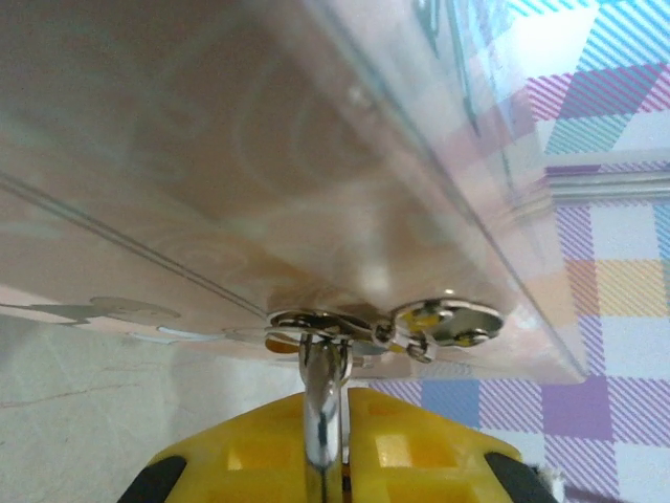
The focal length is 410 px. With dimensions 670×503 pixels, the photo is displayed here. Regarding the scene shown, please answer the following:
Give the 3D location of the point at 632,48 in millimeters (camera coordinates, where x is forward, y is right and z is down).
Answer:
(415, 310, -208)

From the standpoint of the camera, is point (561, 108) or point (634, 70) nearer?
point (634, 70)

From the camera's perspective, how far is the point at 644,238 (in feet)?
2.06

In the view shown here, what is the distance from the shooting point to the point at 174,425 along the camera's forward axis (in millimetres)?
186

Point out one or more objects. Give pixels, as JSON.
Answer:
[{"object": "padlock", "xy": [320, 369]}, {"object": "pink tin", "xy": [262, 157]}]

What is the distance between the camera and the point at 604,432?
573 millimetres

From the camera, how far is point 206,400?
0.694 ft

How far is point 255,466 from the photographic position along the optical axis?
0.07 metres

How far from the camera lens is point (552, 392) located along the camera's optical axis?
23.80 inches

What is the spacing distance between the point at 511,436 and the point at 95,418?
0.61 meters

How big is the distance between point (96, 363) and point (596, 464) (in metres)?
0.67

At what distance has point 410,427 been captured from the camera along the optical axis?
0.232 feet

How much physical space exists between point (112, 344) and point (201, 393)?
0.221 ft

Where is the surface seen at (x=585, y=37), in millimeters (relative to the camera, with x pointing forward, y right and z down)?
(405, 256, -215)

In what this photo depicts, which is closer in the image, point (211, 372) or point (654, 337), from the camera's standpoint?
point (211, 372)

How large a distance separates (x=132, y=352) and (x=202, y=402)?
0.196 feet

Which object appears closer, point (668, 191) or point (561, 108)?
point (561, 108)

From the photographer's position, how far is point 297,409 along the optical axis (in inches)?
3.07
